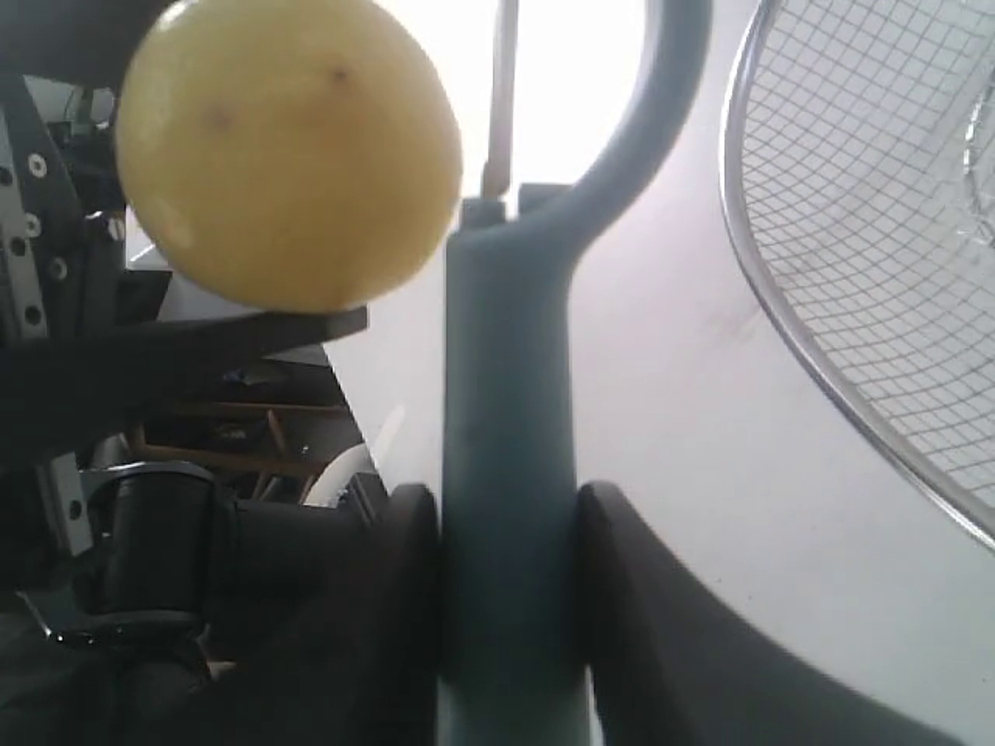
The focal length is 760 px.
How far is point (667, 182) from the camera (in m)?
0.369
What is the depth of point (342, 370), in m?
0.642
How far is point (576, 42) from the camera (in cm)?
46.8
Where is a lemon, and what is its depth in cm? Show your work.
Pixel: (288, 135)
Opposite edges: (118, 156), (460, 156)
Apparent span = 460 − 118 = 342 px
Actual span ≈ 5.6 cm
Distance from the camera = focal length × actual span / apparent span = 760 × 5.6 / 342 = 12.4 cm
